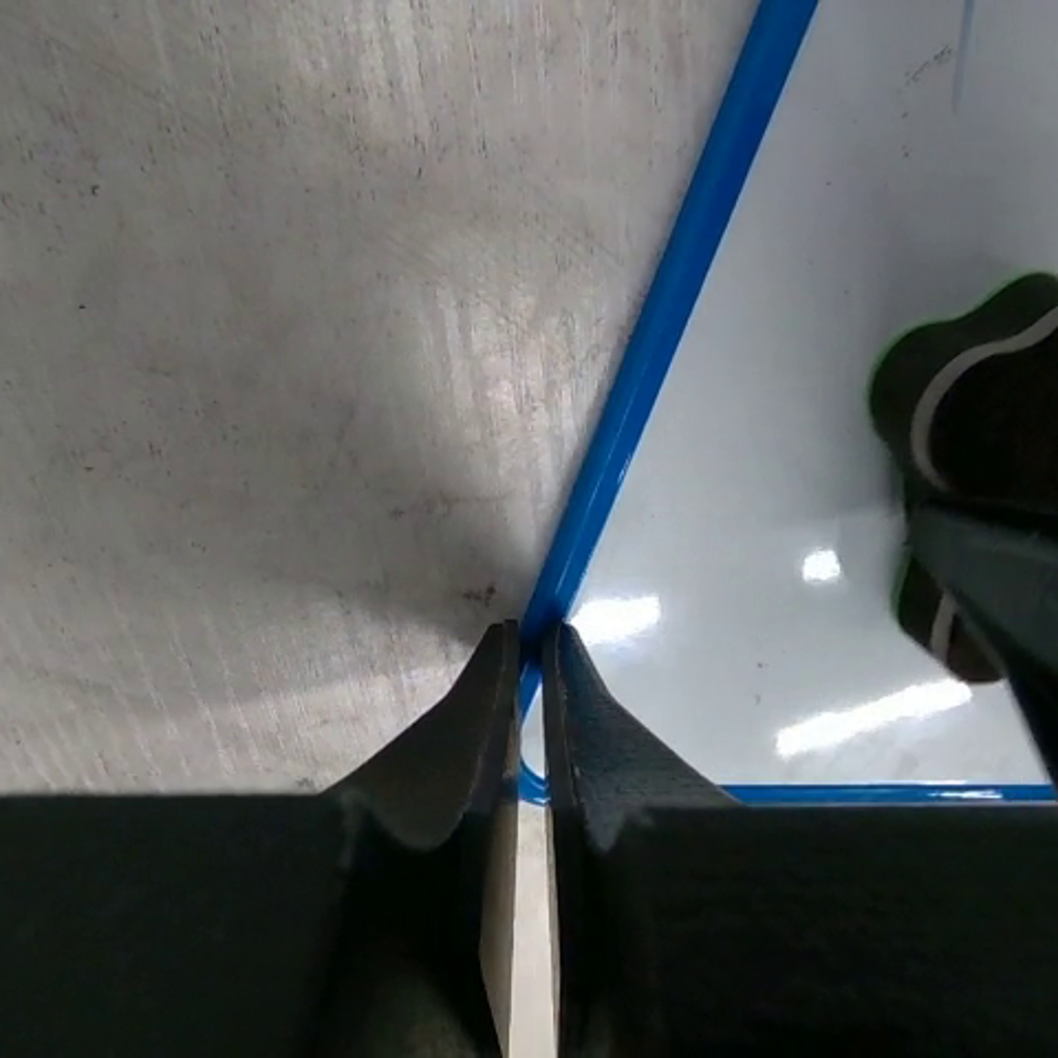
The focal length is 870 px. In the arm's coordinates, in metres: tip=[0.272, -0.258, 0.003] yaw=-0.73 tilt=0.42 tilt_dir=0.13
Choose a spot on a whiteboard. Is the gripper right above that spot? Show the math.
Whiteboard: at (955, 148)
Spot straight below the gripper: (497, 640)
Gap right in the image: about 0.072 m
Gap up in the image: about 0.077 m
Image right, in the arm's axes = (cos(yaw), sin(yaw)) = (cos(-0.73), sin(-0.73)) = (0.745, -0.667)
Image up, in the arm's axes = (-sin(yaw), cos(yaw)) = (0.667, 0.745)
Move = gap right * image right + gap up * image up = 0.072 * (0.745, -0.667) + 0.077 * (0.667, 0.745) = (0.105, 0.009) m
New position = tip + move = (0.272, -0.258) + (0.105, 0.009) = (0.377, -0.249) m
Length of the move = sqrt(0.105^2 + 0.009^2) = 0.105 m
Lined up (within 0.02 m)? 0.105 >= 0.02, so no
